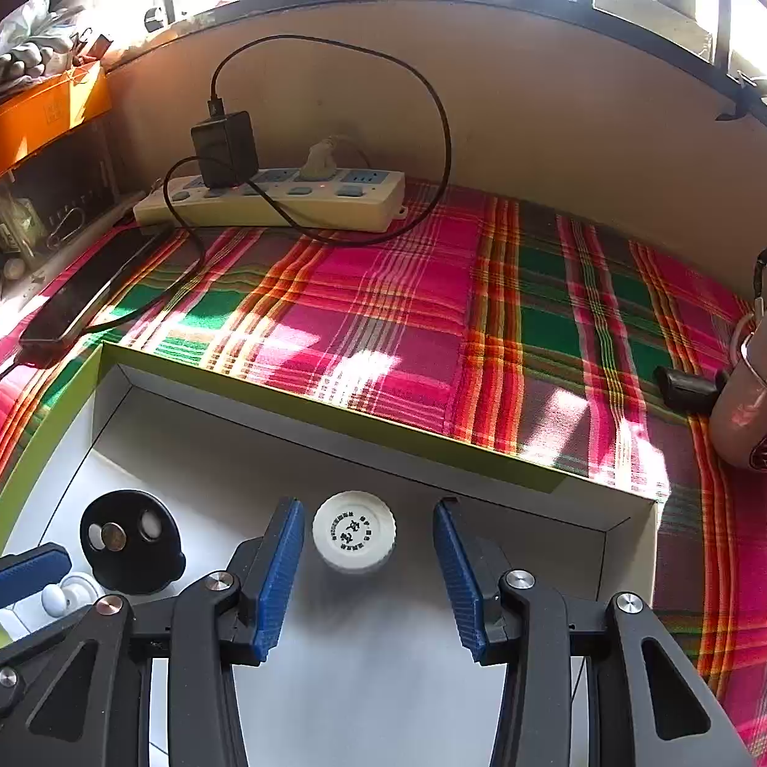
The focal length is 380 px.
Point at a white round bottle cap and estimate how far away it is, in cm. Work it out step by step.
Pixel: (355, 523)
Edges: (313, 532), (395, 532)
Span in pixels = 395 − 313 = 82 px
Actual span ≈ 2.6 cm
Distance from the camera = focal length × actual span ÷ span in pixels = 380 × 2.6 ÷ 82 = 12.0 cm
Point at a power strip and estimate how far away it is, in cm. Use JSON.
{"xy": [352, 198], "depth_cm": 24.0}
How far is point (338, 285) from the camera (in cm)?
21.7
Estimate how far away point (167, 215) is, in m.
0.28
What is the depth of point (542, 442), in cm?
15.4
